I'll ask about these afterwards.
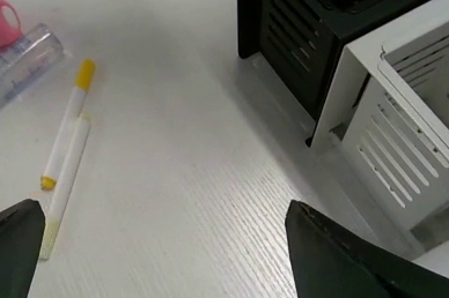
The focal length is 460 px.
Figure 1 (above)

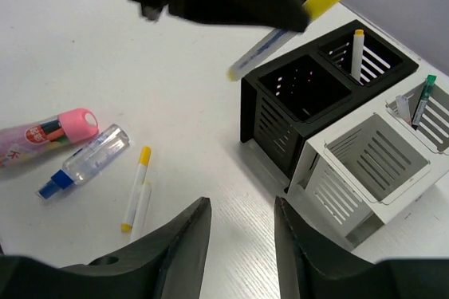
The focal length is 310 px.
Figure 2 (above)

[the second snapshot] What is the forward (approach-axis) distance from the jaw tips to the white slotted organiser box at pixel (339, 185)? 110 millimeters
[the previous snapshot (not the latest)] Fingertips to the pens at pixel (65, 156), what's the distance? 243 millimeters
